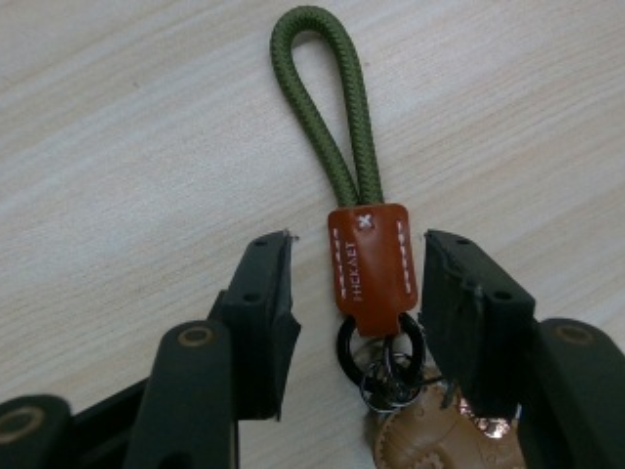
Longest side of the brown leather charm near [374, 278] — how long, in inches? Just the number.
=> 1.5
To pick up the brown leather charm near [374, 278], how wide is it across, in inches? Just the number.
=> 0.9
